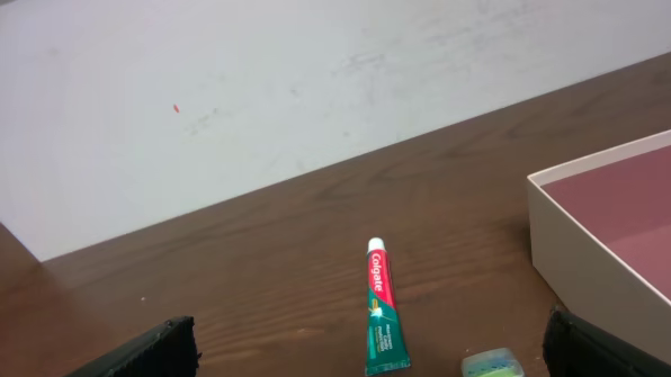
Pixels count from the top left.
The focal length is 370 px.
How far past the fingertips, in the pointing direction, is the toothpaste tube? Use millimetres.

125 millimeters

How far forward, along the gripper's axis, is the green toothbrush from the tips of the jaws? Use millimetres.

92 millimeters

Left or right: where is the green toothbrush relative to the jaws?

right

What is the lateral distance, with direction, from the gripper tips to the toothpaste tube? Use millimetres.

18 millimeters right

